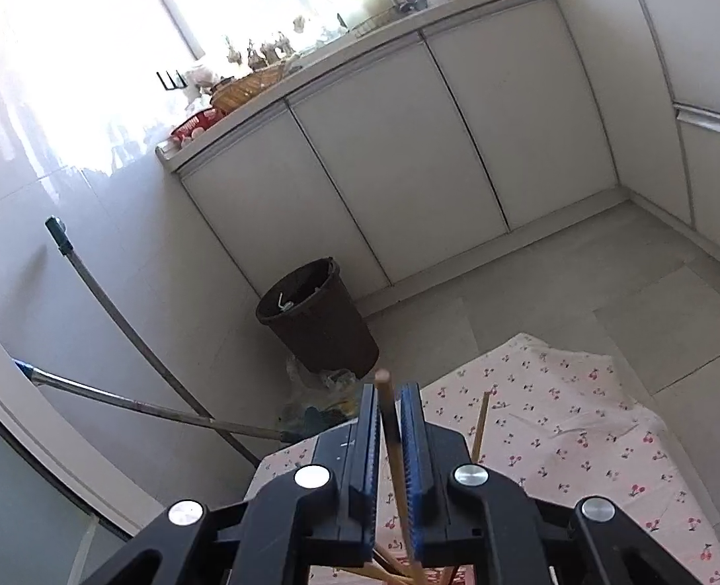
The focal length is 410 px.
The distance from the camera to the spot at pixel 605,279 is 91 centimeters.
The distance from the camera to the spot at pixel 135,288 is 81 centimeters.
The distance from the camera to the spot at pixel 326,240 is 120 centimeters.
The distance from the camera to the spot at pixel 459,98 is 97 centimeters.
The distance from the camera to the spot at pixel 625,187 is 104 centimeters.
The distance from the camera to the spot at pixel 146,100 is 107 centimeters.
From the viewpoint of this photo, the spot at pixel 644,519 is 27 centimeters away.
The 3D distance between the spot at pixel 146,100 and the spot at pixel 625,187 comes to 153 centimeters.
